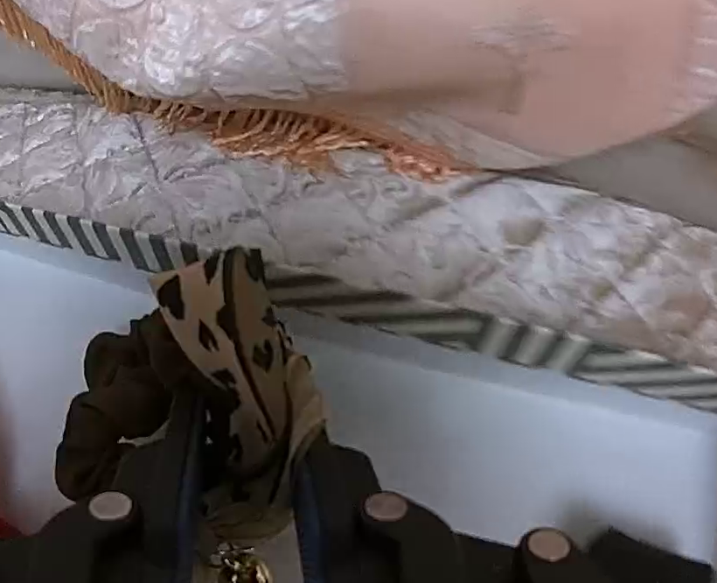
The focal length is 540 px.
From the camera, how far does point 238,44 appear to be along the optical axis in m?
0.141

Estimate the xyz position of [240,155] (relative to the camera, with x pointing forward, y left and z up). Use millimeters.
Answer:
(221, 49, 58)

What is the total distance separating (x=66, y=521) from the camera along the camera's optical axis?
0.227 ft

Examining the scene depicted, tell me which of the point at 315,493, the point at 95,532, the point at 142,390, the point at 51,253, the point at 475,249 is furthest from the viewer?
the point at 475,249

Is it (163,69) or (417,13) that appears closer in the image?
(417,13)

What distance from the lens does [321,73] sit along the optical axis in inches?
5.72

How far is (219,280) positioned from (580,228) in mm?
155

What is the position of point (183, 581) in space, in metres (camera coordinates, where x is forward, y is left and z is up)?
(0.069, 0.024, -0.044)

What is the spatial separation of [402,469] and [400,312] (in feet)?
0.148

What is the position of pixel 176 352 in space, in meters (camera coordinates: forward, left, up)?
(0.110, 0.039, -0.013)

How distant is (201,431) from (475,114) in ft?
0.417

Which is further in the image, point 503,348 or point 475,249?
point 475,249

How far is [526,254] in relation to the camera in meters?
0.194

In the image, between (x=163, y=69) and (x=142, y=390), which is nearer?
(x=142, y=390)

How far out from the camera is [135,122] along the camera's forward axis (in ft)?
0.781

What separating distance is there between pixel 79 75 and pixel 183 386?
0.667 ft

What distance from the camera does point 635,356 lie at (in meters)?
0.131

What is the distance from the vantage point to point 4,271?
17.4cm

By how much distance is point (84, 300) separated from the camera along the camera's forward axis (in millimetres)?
170

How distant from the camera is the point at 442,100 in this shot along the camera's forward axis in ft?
0.527

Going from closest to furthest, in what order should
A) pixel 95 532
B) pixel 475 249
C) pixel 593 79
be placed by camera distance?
pixel 95 532, pixel 593 79, pixel 475 249

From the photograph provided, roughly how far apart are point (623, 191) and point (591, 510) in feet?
0.408
